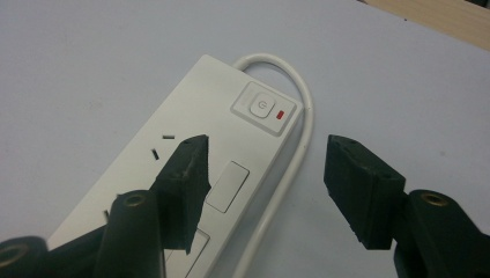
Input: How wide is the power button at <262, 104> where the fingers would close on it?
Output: I'd put it at 1.3 centimetres.
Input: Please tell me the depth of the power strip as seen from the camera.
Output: About 17.0 centimetres.
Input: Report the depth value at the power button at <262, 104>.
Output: That's 16.9 centimetres.
